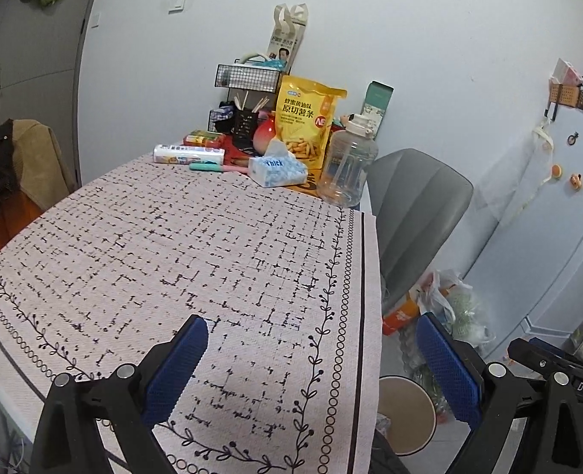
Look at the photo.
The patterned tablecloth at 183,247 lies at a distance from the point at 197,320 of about 324 mm.
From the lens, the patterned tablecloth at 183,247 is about 404 mm away.
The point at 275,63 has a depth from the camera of 821 mm.
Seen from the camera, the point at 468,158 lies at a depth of 910 mm.
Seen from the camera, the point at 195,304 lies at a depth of 321 mm.
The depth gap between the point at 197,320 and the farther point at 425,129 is 799 mm.
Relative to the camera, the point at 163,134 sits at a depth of 1184 mm.
